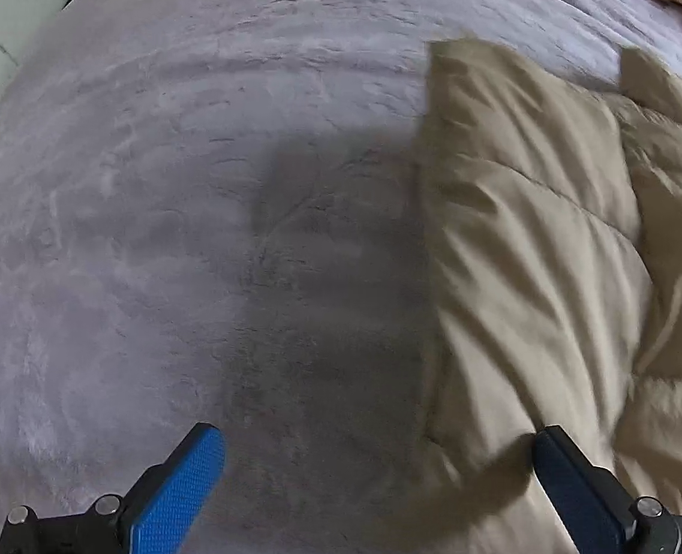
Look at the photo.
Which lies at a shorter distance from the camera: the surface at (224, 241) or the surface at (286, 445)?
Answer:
the surface at (286, 445)
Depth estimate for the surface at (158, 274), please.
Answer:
21.3 centimeters
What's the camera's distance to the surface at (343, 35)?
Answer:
27.1 centimeters
